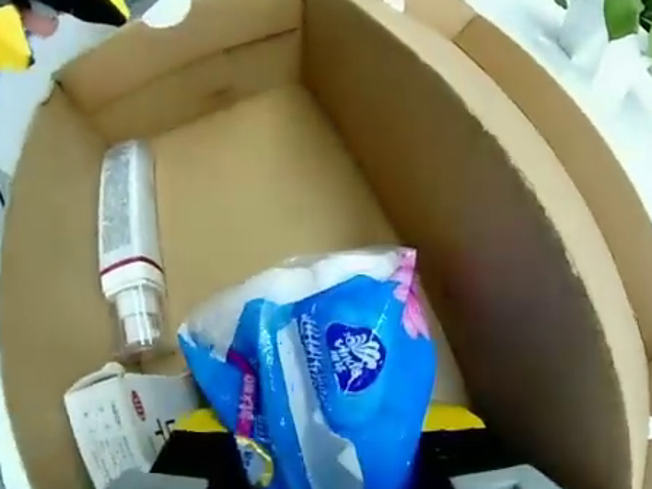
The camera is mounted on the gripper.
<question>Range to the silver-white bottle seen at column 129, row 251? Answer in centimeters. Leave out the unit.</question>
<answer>12</answer>
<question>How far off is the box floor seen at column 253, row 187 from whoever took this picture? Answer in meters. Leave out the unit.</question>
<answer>0.16</answer>
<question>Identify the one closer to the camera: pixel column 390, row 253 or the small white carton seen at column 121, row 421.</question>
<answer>small white carton seen at column 121, row 421</answer>
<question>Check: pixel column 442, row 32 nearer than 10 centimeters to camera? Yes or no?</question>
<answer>no</answer>
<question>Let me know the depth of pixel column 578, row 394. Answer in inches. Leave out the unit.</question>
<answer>2</answer>
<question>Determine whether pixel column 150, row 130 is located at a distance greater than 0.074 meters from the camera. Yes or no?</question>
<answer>yes</answer>
